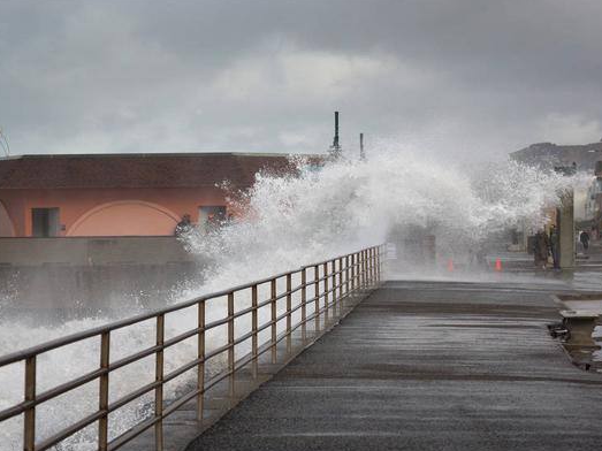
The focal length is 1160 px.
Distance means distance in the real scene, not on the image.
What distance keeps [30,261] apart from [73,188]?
5.56m

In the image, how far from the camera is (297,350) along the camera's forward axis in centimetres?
1570

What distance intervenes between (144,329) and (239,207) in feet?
78.4

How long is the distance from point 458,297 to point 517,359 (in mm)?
12080

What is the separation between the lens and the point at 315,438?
30.1ft

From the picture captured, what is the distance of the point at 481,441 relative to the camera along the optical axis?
8.98m

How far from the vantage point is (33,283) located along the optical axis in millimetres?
50379

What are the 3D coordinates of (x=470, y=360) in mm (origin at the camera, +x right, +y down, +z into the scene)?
(2171, 1736, 14827)

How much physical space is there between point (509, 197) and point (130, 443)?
143ft

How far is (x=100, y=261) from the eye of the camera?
50157 mm

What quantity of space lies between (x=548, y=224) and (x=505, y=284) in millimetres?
16704

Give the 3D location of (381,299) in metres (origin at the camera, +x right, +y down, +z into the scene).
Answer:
(1.82, 1.67, 26.11)

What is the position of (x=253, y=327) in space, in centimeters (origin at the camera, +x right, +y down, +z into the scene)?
(-49, 107, 1219)

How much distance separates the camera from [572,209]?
150 ft

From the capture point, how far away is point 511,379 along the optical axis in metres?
13.0

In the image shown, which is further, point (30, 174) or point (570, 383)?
point (30, 174)

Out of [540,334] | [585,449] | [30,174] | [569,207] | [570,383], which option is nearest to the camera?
[585,449]

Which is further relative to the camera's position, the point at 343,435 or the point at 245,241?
the point at 245,241

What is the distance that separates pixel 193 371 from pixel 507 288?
15036 millimetres

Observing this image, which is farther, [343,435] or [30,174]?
[30,174]

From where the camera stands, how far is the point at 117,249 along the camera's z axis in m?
50.2

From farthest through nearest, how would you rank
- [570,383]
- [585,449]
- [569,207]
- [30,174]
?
[30,174] → [569,207] → [570,383] → [585,449]

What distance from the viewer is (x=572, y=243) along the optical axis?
4498 centimetres
